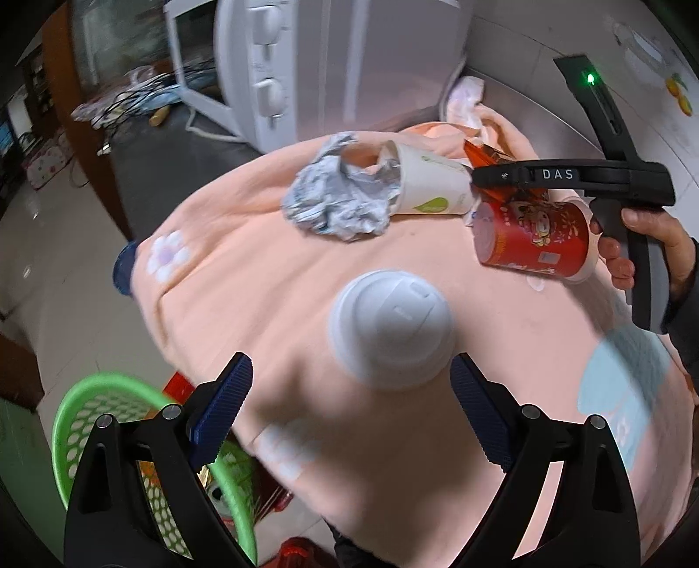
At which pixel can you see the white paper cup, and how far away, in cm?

(430, 185), 21 centimetres

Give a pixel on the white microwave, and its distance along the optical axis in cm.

(306, 65), 16 centimetres

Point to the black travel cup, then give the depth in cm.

This image doesn't seem to have a black travel cup in it.

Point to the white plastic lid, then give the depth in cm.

(391, 334), 17 centimetres

